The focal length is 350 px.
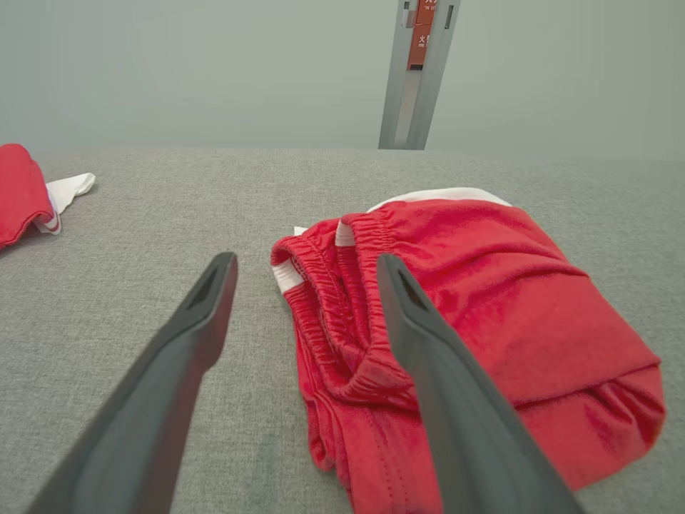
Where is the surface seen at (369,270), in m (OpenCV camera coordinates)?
(0.012, 0.006, 0.164)

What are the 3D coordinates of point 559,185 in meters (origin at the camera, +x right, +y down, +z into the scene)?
(0.208, -0.069, 0.357)

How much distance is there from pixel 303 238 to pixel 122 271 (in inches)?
5.03

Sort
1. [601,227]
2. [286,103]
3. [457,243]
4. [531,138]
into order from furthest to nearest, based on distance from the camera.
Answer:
1. [531,138]
2. [286,103]
3. [601,227]
4. [457,243]

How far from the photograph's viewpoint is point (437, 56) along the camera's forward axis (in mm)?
619

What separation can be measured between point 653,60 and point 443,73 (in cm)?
39.4

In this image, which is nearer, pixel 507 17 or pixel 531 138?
pixel 507 17

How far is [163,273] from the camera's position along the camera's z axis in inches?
8.45

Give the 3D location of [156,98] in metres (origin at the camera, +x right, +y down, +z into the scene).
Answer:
(-0.341, -0.294, 0.590)

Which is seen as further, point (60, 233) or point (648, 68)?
point (648, 68)

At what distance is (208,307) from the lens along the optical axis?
78 mm

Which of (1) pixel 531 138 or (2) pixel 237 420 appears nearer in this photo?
(2) pixel 237 420

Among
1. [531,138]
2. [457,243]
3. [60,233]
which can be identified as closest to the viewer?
[457,243]

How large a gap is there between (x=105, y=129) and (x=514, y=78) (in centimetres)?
77.7

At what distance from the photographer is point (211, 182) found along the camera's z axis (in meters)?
0.310

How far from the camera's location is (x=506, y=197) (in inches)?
12.80

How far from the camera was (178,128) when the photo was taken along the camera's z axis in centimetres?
62.9

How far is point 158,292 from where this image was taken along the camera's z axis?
20.3cm

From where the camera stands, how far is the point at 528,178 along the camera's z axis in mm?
365

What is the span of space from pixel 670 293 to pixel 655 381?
12.6cm

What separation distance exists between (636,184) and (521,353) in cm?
34.4

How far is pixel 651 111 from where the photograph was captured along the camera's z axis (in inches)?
28.88

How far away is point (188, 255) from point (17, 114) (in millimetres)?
667
